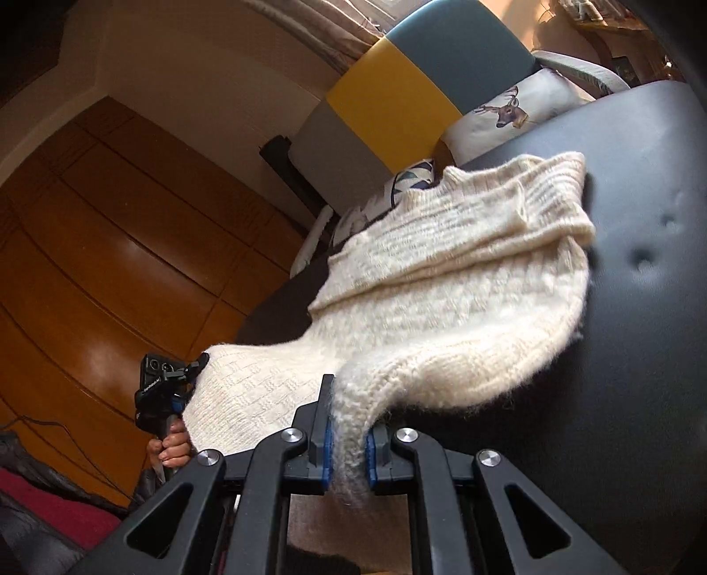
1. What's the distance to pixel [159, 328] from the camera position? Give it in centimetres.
around 110.2 centimetres
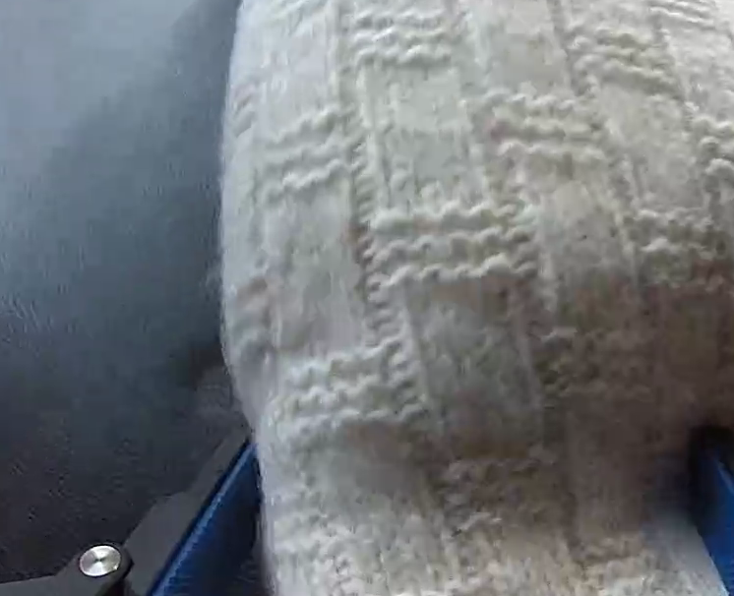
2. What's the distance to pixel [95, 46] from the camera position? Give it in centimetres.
around 23.1 centimetres
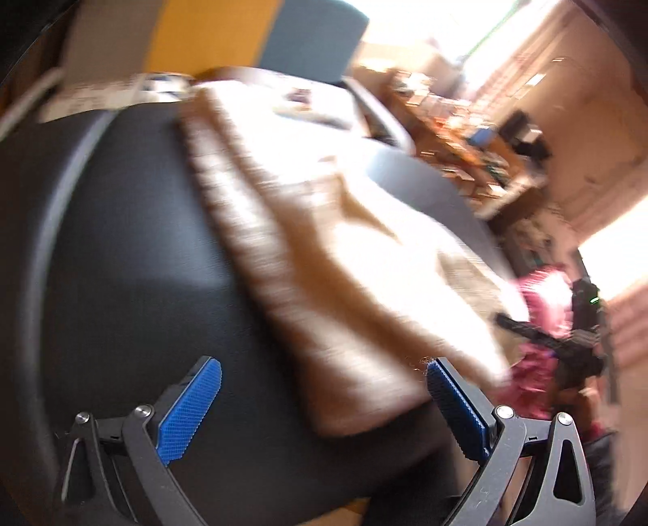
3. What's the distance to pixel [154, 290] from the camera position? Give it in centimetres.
around 15.9 centimetres
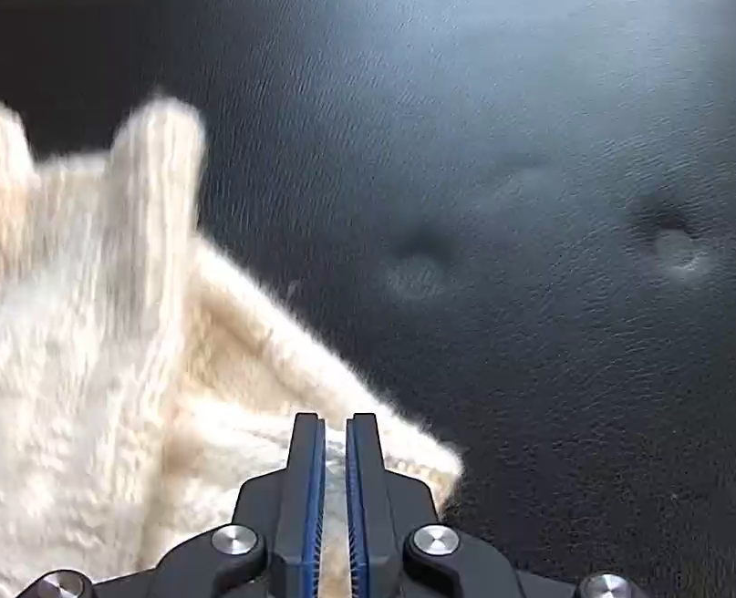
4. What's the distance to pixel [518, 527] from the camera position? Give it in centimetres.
around 10.0 centimetres
